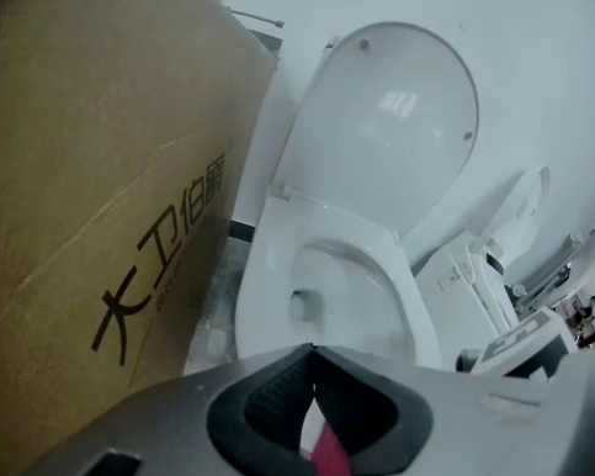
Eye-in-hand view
range delta the surface at (465, 305) minus the surface at (137, 303)	40.0cm
the surface at (423, 228) depth estimate	74.5cm
the surface at (453, 125) camera range	27.5cm
